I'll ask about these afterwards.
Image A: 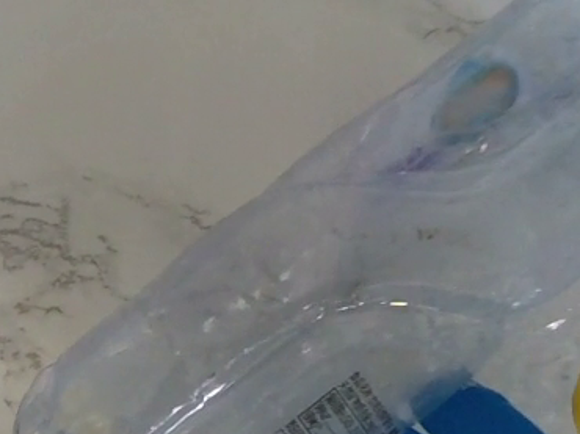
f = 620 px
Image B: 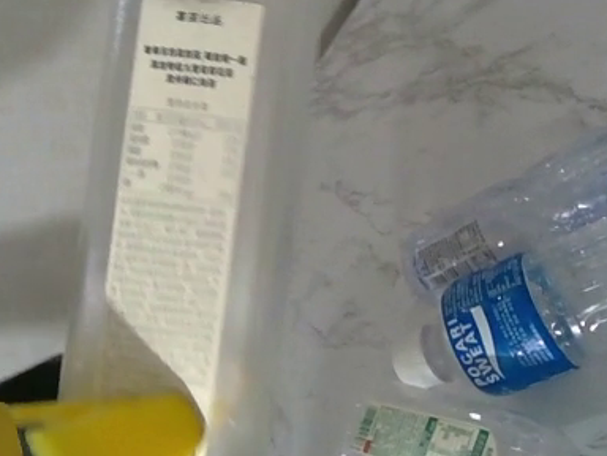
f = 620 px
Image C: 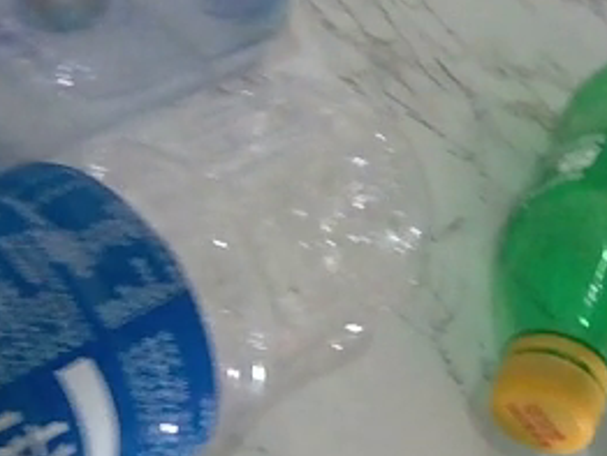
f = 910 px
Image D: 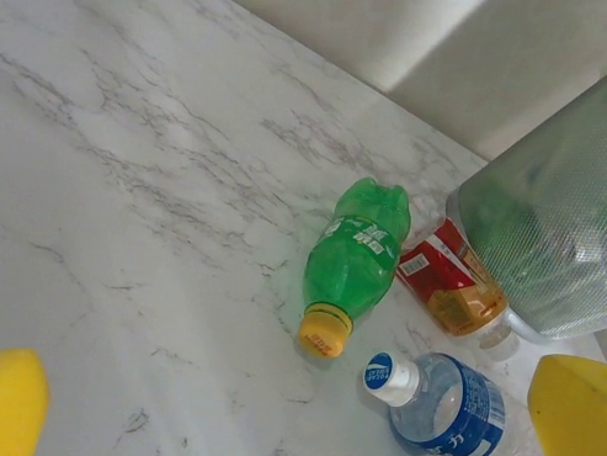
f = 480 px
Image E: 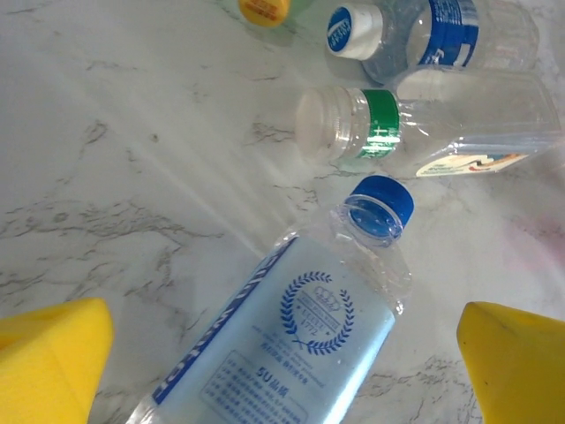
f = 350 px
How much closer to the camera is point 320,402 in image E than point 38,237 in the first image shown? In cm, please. 3.4
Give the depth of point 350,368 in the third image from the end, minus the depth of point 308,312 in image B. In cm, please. -23.5
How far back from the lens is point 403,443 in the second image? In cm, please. 29.1
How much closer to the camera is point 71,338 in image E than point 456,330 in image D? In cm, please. 34.3
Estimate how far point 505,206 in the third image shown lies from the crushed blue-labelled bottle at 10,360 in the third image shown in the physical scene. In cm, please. 22.5
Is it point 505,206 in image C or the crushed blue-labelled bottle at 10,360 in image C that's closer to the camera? crushed blue-labelled bottle at 10,360 in image C
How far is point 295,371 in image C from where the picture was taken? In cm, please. 23.7
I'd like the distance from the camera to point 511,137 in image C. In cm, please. 33.5
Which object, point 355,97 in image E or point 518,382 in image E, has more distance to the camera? point 355,97 in image E
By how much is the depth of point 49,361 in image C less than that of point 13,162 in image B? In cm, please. 49.2
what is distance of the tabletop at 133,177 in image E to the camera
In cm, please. 16.6
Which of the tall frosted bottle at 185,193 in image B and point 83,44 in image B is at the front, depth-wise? tall frosted bottle at 185,193 in image B
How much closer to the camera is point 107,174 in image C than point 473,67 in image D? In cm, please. 46.5
